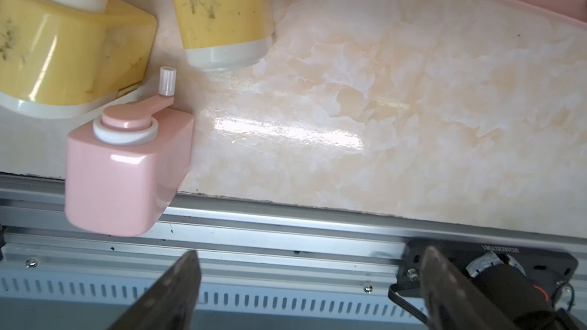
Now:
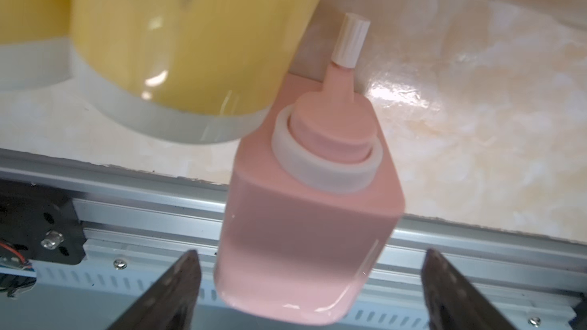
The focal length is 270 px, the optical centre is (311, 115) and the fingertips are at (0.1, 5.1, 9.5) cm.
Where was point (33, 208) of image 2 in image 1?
out of view
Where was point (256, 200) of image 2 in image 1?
[81, 158]
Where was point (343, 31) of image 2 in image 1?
[160, 77]
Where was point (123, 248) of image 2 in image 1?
[36, 248]
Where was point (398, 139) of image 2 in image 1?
[223, 143]
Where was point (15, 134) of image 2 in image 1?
out of view
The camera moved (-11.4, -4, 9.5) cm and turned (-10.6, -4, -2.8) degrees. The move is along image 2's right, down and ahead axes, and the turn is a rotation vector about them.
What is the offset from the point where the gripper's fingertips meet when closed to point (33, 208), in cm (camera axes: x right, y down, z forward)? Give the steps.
Same point in image 1: out of view, so can't triangulate
Depth ≈ 18.6 cm
Right of the camera ≈ -19.2 cm
Down from the camera ≈ 6.0 cm
From the fingertips = (right, down, depth) - fingertips = (-19.2, 6.0, 18.6) - (0.1, 5.1, 9.5) = (-19.3, 0.9, 9.1) cm
Between the fingers? no
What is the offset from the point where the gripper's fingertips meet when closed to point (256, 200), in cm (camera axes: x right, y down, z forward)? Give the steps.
Same point in image 1: (81, 158)
Lens distortion: small
Corrected for the turn = (81, 158) rotated by (10.6, 4, 2.8) degrees = (113, 97)
Disparity in x = 113 - 256 = -143 px
Pixels from centre = 113 - 311 = -198 px
Depth = (focal length × move right - pixels from centre × move ahead) / disparity = (270 × (-11.4) - (-198) × 9.5) / (-143) = (-3078 - (-1881)) / (-143) = -1197 / (-143) = 8.4 cm
Right of the camera ≈ -1.7 cm
Down from the camera ≈ 2.4 cm
From the fingertips = (right, down, depth) - fingertips = (-1.7, 2.4, 8.4) - (0.1, 5.1, 9.5) = (-1.8, -2.7, -1.1) cm
Between the fingers? no
